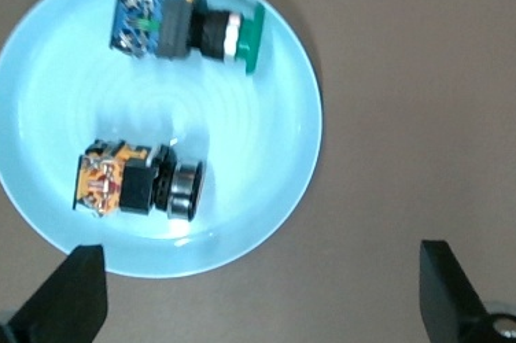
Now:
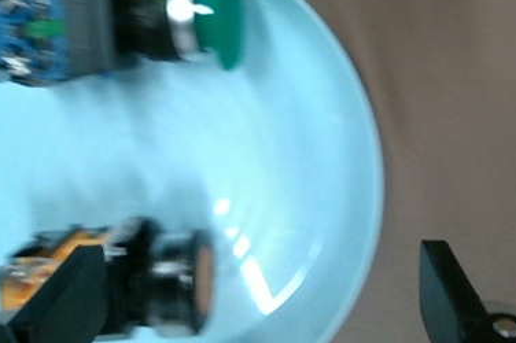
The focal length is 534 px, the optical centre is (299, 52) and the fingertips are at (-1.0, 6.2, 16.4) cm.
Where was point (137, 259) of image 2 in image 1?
[165, 170]
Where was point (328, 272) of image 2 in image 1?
[268, 205]
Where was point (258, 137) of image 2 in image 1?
[249, 116]
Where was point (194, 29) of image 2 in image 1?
[235, 47]
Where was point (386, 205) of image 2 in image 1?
[314, 174]
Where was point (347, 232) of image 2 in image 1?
[287, 184]
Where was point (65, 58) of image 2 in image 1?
[155, 45]
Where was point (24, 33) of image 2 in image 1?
[133, 24]
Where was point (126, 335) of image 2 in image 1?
[147, 212]
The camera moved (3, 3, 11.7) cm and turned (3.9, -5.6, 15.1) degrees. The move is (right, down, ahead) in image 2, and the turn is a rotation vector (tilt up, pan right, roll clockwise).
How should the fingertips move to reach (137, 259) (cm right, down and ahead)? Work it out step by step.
In image 1: (165, 170)
Lens distortion: small
Without the rotation = (165, 170) rotated by (-3.9, 5.6, -15.1) degrees = (257, 230)
Disparity in x = 257 − 137 = 120 px
Pixels from centre = 257 − 299 = -42 px
Depth = (focal length × move right − pixels from centre × move ahead) / disparity = (534 × 3 − (-42) × 11.7) / 120 = (1602 − (-491.4)) / 120 = 2093.4 / 120 = 17.4 cm
Right of the camera = (x − centre x) × depth / focal length = (137 − 299) × 17.4 / 534 = -5.3 cm
Down from the camera = (y − centre y) × depth / focal length = (259 − 52) × 17.4 / 534 = 6.7 cm
Offset = (right, down, depth) − fingertips = (-5.3, 6.7, 17.4) − (-1.0, 6.2, 16.4) = (-4.3, 0.5, 1.0) cm
Between the fingers? maybe
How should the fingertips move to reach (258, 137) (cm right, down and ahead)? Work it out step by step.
In image 1: (249, 116)
Lens distortion: small
Without the rotation = (249, 116) rotated by (-3.9, 5.6, -15.1) degrees = (324, 157)
Disparity in x = 324 − 258 = 66 px
Pixels from centre = 324 − 299 = 25 px
Depth = (focal length × move right − pixels from centre × move ahead) / disparity = (534 × 3 − 25 × 11.7) / 66 = (1602 − 292.5) / 66 = 1309.5 / 66 = 19.8 cm
Right of the camera = (x − centre x) × depth / focal length = (258 − 299) × 19.8 / 534 = -1.5 cm
Down from the camera = (y − centre y) × depth / focal length = (137 − 52) × 19.8 / 534 = 3.2 cm
Offset = (right, down, depth) − fingertips = (-1.5, 3.2, 19.8) − (-1.0, 6.2, 16.4) = (-0.5, -3.0, 3.4) cm
Between the fingers? no
